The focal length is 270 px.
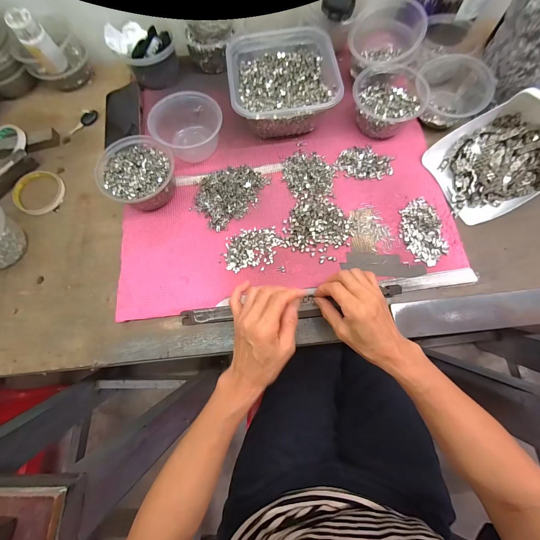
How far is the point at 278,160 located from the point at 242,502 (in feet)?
1.852

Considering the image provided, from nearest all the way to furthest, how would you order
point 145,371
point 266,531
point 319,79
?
point 266,531, point 319,79, point 145,371

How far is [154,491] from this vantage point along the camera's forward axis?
0.961 feet

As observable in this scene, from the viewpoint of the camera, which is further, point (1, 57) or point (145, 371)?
point (145, 371)

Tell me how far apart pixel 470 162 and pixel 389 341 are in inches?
13.06

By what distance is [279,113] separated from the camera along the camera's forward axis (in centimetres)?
41.8

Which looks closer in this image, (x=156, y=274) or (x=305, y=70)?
(x=156, y=274)

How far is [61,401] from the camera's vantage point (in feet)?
2.341

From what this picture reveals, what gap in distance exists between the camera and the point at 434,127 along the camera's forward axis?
18.36 inches

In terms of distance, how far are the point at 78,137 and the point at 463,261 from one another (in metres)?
0.705

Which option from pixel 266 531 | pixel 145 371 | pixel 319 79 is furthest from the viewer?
pixel 145 371

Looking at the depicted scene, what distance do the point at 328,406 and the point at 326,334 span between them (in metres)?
0.193

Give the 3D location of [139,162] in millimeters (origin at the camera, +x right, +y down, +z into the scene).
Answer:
(-208, -171, 423)

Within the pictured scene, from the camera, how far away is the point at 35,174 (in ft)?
1.548

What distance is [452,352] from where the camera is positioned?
1.043 meters

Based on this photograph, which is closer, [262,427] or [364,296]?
[364,296]

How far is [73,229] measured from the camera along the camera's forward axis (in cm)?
45.1

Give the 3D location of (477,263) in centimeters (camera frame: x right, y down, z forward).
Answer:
(32.0, -1.0, 41.0)

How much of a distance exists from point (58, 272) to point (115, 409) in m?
0.821

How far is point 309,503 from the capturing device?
380 millimetres

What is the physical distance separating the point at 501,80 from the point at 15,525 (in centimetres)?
95.4

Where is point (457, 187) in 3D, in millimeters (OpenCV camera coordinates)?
(304, -134, 430)

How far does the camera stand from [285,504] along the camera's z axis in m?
0.387
